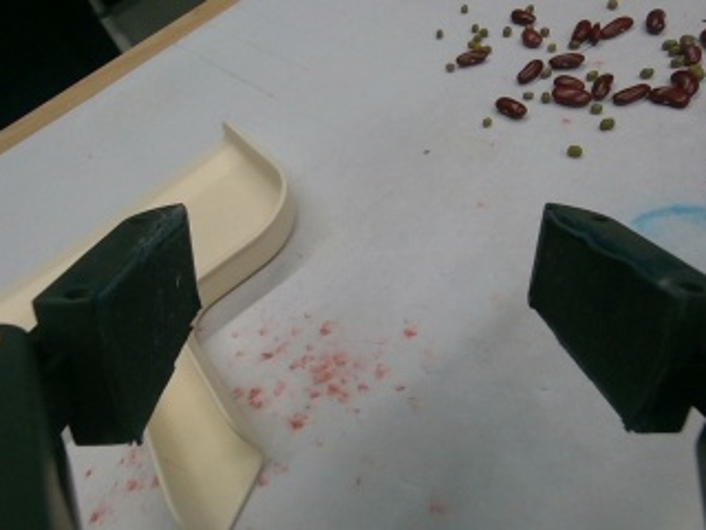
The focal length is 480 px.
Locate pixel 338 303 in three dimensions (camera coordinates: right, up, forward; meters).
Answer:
(-0.006, -0.015, 0.191)

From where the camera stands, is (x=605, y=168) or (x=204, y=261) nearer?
(x=605, y=168)

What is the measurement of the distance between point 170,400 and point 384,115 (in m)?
0.17

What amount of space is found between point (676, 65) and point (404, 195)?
0.14 metres

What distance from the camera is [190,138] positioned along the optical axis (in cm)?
29.6

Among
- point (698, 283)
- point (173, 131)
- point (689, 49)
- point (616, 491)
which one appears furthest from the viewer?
point (173, 131)

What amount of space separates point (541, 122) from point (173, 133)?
21.9 cm

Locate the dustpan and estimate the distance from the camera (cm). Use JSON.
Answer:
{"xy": [248, 208], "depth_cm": 23.7}

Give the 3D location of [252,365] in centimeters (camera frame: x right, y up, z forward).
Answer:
(-3.9, -3.9, 18.4)

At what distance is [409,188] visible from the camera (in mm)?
219

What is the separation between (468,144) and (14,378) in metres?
0.21

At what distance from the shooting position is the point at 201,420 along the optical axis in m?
0.17

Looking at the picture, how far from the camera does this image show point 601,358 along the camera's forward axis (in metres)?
0.09

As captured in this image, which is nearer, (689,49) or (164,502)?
(164,502)

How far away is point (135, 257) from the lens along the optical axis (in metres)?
0.08

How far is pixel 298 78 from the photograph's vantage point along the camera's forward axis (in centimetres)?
30.3

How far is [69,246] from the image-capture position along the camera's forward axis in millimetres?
259

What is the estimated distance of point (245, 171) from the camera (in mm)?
253
